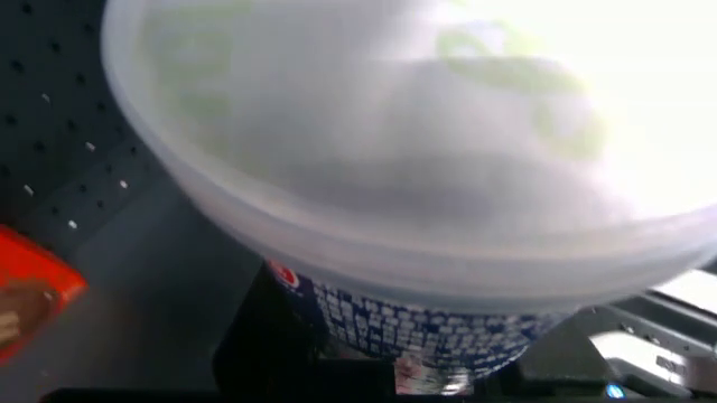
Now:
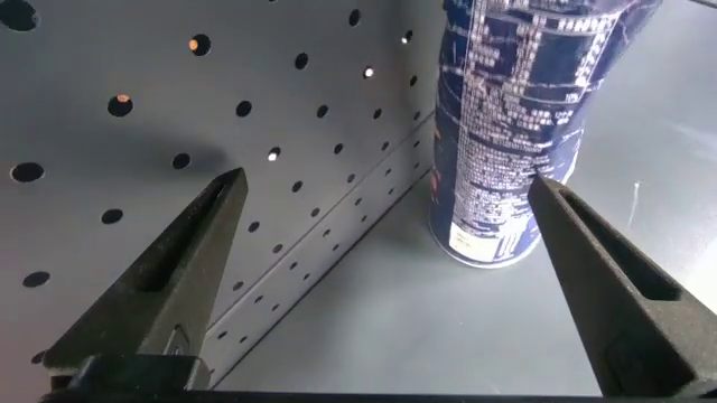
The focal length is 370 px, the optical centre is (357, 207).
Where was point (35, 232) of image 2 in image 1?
out of view
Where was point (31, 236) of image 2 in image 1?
out of view
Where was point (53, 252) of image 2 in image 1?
out of view
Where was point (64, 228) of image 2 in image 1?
out of view
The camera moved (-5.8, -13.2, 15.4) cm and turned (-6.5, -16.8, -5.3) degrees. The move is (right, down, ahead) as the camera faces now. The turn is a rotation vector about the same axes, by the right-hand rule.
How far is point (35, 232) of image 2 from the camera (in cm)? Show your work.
Match in image 1: out of view, so can't triangulate
Depth by eye ≈ 9.2 cm
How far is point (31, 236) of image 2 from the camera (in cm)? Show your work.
Match in image 1: out of view, so can't triangulate
Depth by eye ≈ 9.1 cm
